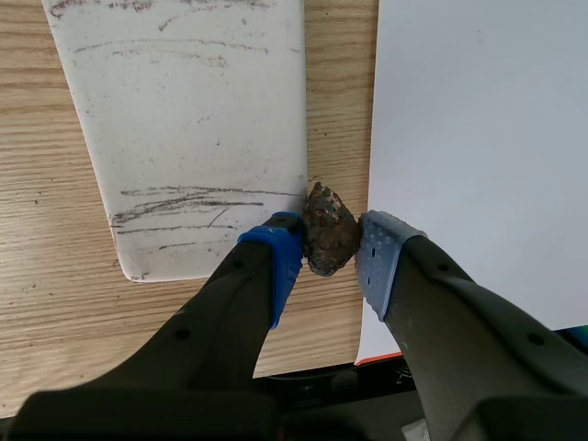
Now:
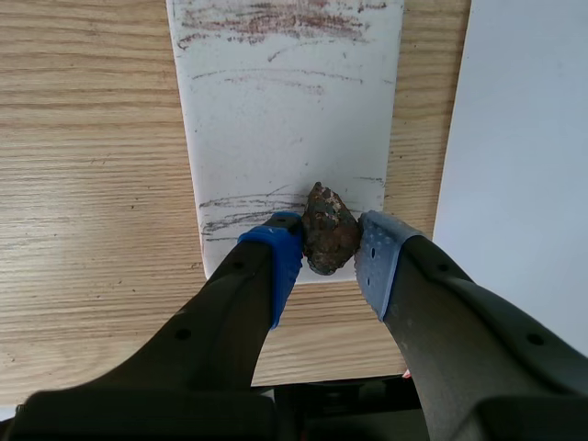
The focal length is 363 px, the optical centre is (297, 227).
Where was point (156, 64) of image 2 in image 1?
[39, 39]
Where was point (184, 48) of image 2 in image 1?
[58, 16]
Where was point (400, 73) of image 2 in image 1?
[313, 43]
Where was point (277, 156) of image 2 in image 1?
[183, 137]
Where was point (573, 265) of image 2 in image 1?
[513, 240]
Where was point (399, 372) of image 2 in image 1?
[349, 360]
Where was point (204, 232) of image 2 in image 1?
[114, 225]
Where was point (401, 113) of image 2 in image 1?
[320, 87]
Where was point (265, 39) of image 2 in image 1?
[153, 5]
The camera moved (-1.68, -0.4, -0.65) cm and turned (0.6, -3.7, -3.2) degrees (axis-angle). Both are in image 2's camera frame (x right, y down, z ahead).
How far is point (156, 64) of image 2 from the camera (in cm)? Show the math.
Same point in image 1: (39, 39)
Lens distortion: small
Without the rotation = (39, 39) rotated by (-0.6, 3.7, 3.2) degrees = (84, 39)
Disparity in x = 84 - 156 = -72 px
Pixels from centre = 84 - 297 = -213 px
Depth = (focal length * move right - pixels from centre * move ahead) / disparity = (363 * (-1.68) - (-213) * (-0.65)) / (-72) = (-609.84 - 138.45) / (-72) = -748.29 / (-72) = 10.4 cm
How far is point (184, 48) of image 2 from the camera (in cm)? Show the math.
Same point in image 1: (58, 16)
Lens distortion: small
Without the rotation = (58, 16) rotated by (-0.6, 3.7, 3.2) degrees = (103, 17)
Disparity in x = 103 - 184 = -81 px
Pixels from centre = 103 - 297 = -194 px
Depth = (focal length * move right - pixels from centre * move ahead) / disparity = (363 * (-1.68) - (-194) * (-0.65)) / (-81) = (-609.84 - 126.1) / (-81) = -735.94 / (-81) = 9.1 cm
